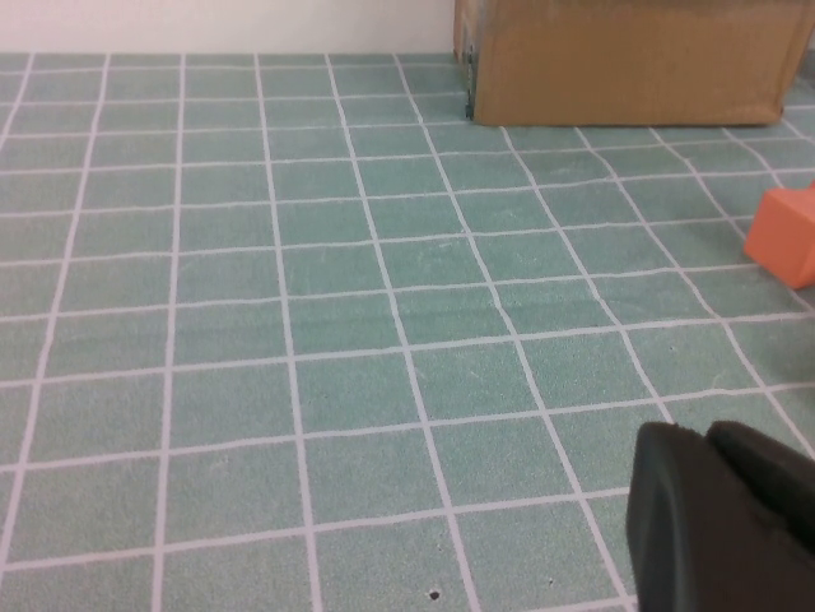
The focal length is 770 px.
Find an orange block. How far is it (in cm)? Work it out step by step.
Position in the image: (779, 242)
Opposite edges: (779, 189), (779, 278)
Size in the image = 278 - 189 = 89 px
Physical size ≈ 4.2 cm
Depth = focal length * physical size / size in the image = 770 * 4.2 / 89 = 36.3 cm
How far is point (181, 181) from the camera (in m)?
0.42
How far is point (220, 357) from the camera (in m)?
0.32
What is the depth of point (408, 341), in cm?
33.2
